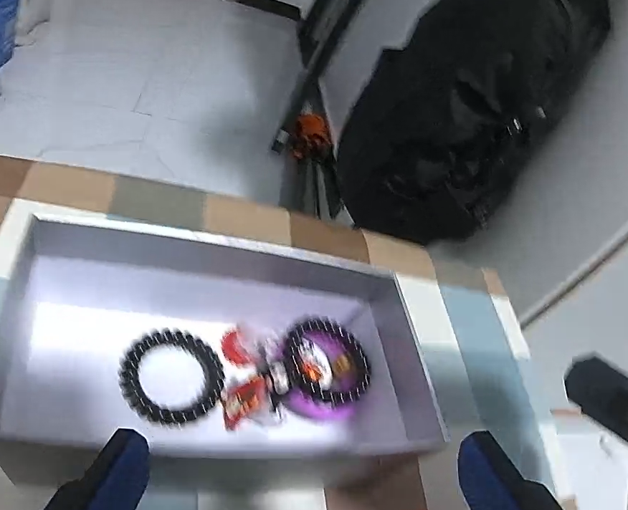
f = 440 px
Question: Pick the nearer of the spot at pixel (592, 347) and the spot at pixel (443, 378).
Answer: the spot at pixel (443, 378)

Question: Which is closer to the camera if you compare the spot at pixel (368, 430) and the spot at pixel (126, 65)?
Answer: the spot at pixel (368, 430)

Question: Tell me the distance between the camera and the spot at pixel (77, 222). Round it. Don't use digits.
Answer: seventeen centimetres

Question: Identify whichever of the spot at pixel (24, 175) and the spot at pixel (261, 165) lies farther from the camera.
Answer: the spot at pixel (261, 165)

